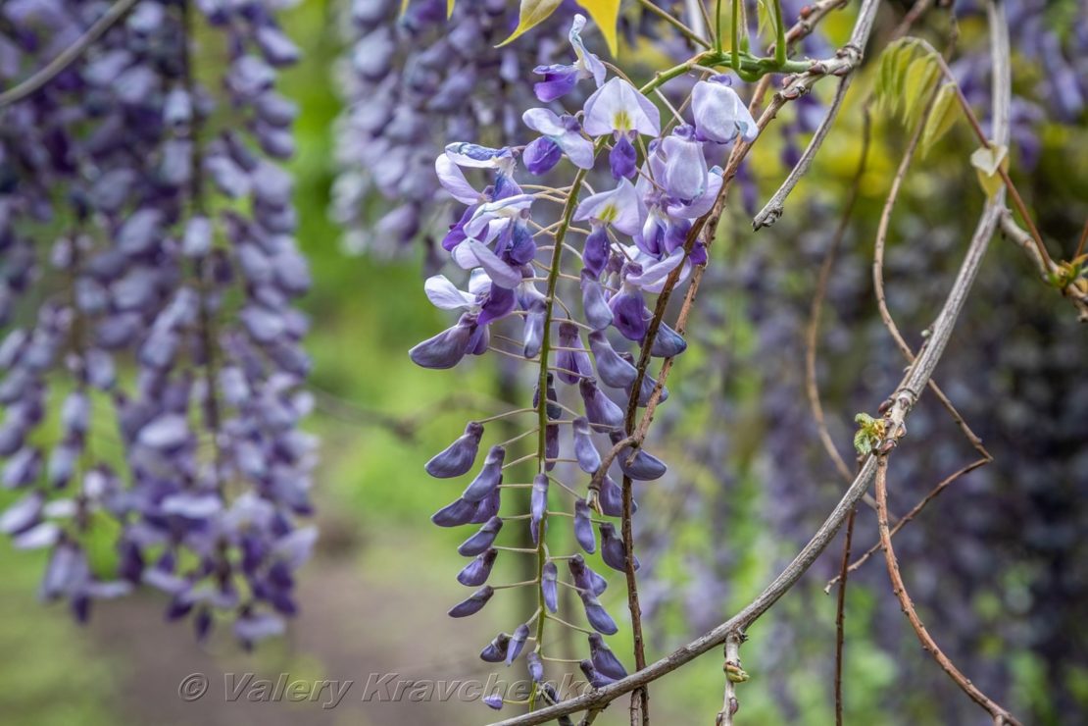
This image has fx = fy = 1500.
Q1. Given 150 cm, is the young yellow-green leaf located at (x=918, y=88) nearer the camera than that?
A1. yes

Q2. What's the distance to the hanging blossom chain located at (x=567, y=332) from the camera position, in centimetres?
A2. 52.5

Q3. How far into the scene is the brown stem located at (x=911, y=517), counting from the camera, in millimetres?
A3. 578

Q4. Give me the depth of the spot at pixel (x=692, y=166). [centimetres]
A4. 49.1

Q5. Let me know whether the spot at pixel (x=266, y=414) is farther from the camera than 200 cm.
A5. no

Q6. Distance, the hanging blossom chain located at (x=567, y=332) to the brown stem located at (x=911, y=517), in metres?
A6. 0.159

